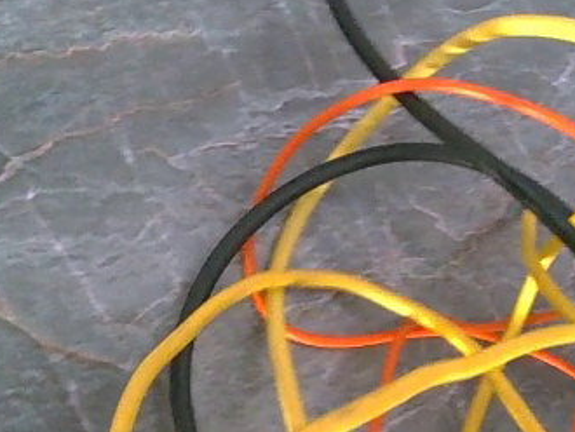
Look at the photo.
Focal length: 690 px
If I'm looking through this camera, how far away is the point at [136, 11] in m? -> 0.125
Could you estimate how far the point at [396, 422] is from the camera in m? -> 0.120
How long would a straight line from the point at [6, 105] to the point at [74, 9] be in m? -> 0.020
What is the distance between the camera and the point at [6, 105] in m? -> 0.113
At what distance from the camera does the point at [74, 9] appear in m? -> 0.121
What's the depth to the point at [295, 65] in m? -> 0.133
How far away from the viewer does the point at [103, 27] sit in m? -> 0.122
